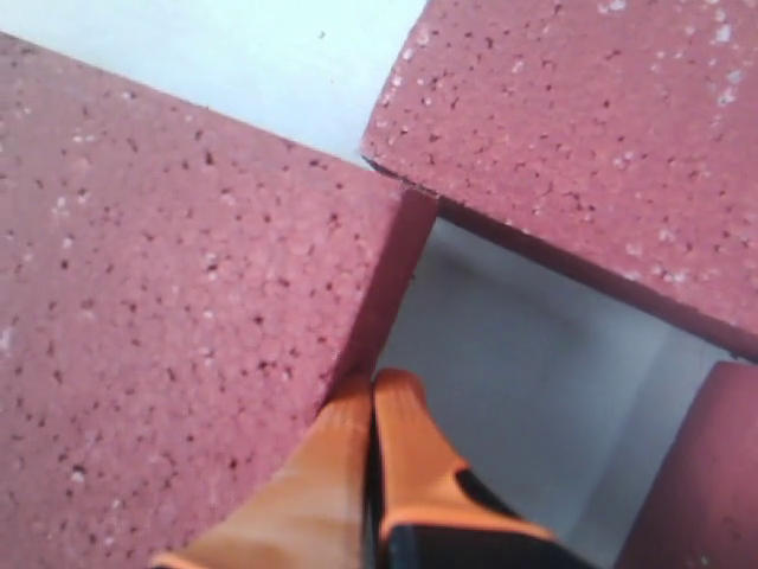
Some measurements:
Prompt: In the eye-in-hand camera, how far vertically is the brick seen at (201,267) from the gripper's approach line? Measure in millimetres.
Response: up 32 millimeters

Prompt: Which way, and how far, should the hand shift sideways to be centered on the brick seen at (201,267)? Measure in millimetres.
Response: left 33 millimeters

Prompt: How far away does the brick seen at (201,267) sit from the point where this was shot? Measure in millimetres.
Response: 111 millimeters

